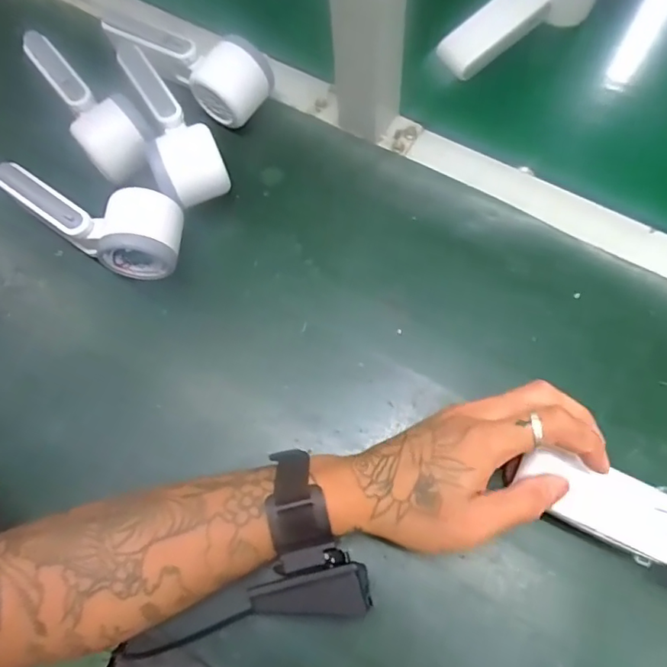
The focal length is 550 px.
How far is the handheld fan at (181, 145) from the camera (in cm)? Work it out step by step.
Edges: (124, 41), (189, 207)
Real span ≈ 15.1 cm
Span in the image = sqrt((189 - 124)^2 + (207 - 41)^2) = 178 px
Distance = focal length * real span / span in the image = 550 * 15.1 / 178 = 46.7 cm
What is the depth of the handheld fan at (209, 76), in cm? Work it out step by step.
Edges: (108, 17), (248, 120)
Real span ≈ 15.3 cm
Span in the image = sqrt((248 - 108)^2 + (120 - 17)^2) = 174 px
Distance = focal length * real span / span in the image = 550 * 15.3 / 174 = 48.4 cm
